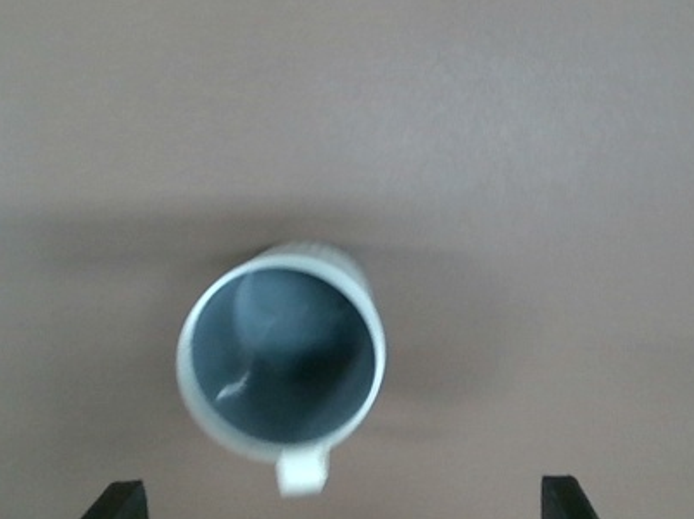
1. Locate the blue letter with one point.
Not visible.
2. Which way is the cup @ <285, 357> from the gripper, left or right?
Left.
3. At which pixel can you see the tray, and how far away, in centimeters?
No tray visible.
